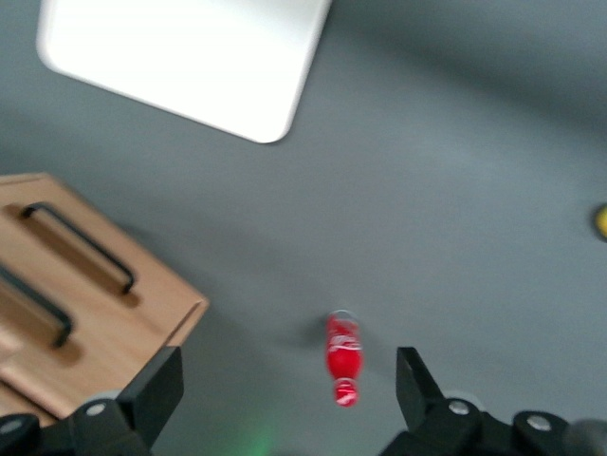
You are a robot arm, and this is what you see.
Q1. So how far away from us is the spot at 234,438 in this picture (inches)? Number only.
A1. 27.5

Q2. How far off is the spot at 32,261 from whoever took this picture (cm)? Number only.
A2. 42.0

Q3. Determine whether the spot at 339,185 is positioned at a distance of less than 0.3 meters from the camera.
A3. No

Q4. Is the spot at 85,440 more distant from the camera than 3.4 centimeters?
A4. Yes

